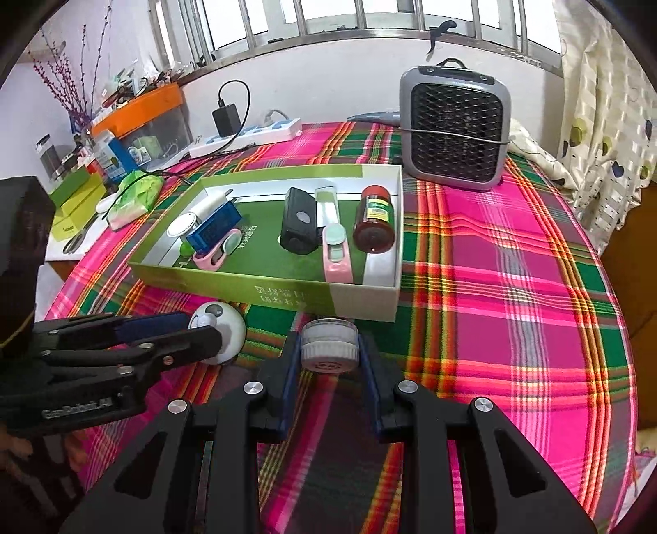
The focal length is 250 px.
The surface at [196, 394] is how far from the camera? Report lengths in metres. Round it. 0.14 m.
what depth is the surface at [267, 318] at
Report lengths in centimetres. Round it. 17 cm.
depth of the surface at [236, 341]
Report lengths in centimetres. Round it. 15 cm.
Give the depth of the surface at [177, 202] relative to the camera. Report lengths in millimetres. 244 mm.
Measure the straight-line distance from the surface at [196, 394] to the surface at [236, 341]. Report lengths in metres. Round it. 0.05 m.
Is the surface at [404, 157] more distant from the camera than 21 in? No.
